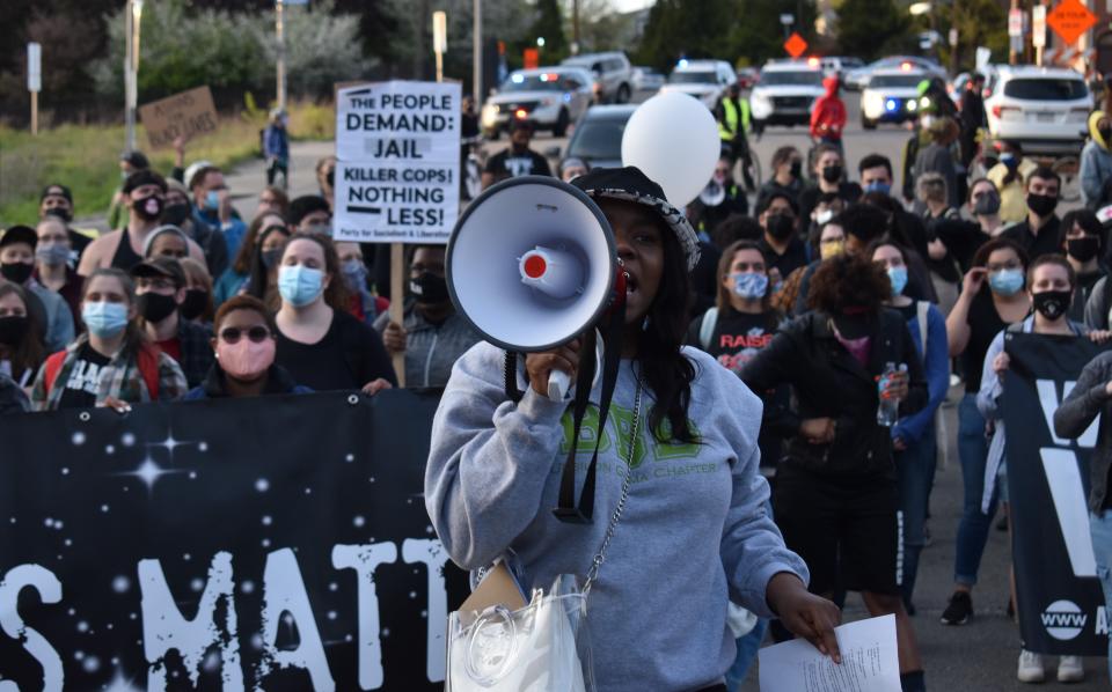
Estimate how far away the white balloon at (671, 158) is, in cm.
504.3
